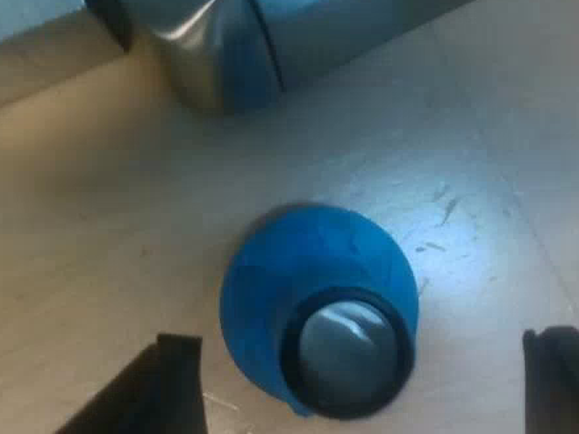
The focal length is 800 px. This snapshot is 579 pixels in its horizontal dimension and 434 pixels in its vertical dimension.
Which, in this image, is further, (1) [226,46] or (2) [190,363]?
(1) [226,46]

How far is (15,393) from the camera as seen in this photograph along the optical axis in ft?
0.683

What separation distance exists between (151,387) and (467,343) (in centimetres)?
13.2

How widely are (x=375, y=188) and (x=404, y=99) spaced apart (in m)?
0.026

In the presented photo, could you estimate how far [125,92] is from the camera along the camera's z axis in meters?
0.209

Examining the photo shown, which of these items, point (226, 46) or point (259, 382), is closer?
point (226, 46)

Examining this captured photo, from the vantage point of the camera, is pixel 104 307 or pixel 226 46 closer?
pixel 226 46

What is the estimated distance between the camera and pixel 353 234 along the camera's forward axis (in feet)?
0.653

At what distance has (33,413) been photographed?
0.684 ft

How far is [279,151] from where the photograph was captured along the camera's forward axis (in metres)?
0.212

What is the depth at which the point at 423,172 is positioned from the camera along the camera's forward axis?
0.702ft

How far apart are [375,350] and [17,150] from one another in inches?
4.48

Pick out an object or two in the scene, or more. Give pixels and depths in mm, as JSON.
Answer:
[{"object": "coffee machine", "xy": [303, 1], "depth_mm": 159}, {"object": "upright blue tamper", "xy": [261, 287], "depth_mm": 194}]

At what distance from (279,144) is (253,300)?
44 mm

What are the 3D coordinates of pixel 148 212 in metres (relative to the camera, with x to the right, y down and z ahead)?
(-0.037, -0.001, 0.210)

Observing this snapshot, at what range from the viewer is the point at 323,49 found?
182 mm

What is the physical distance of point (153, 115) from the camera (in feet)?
0.688

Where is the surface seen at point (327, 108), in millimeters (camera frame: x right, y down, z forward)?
(10, -29, 213)
